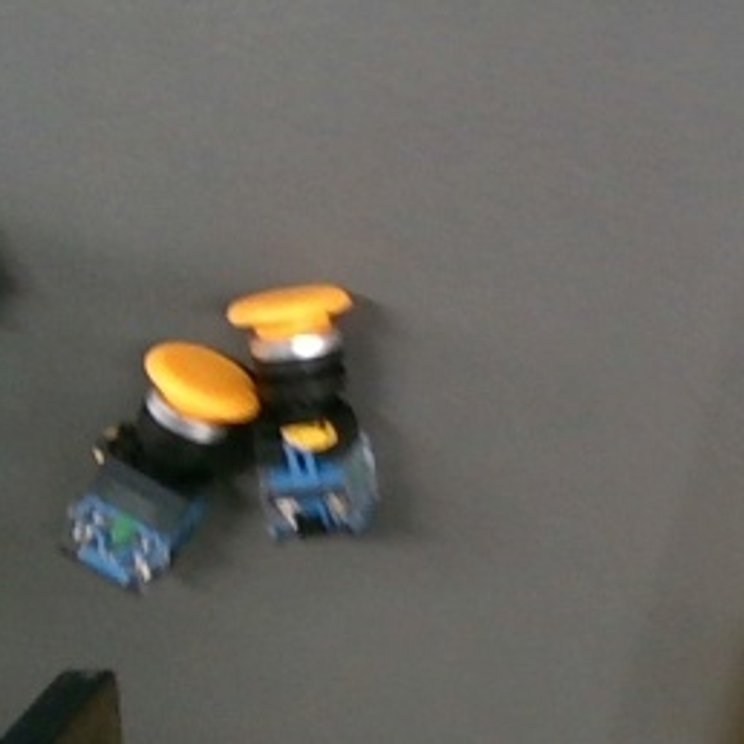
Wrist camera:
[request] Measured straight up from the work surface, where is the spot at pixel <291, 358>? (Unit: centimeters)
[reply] Its height is 2.8 cm.
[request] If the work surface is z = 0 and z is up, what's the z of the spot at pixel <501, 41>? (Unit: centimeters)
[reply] It's 0.0 cm up.
